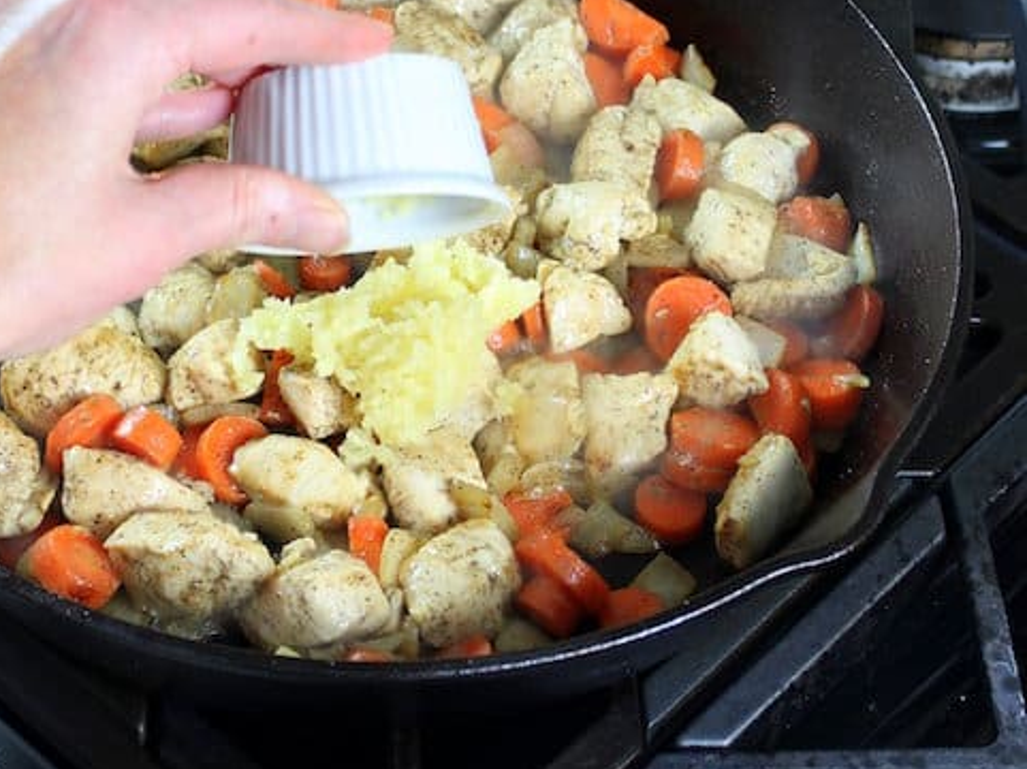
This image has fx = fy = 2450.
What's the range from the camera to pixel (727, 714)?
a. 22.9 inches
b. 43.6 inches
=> a.
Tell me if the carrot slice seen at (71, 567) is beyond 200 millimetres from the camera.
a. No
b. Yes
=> b.
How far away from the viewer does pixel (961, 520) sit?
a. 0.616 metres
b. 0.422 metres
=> a.
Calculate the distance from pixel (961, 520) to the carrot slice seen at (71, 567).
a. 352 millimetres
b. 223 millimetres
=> b.
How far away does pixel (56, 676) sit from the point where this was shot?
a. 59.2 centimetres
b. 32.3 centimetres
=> a.
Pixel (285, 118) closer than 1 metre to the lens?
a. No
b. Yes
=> b.
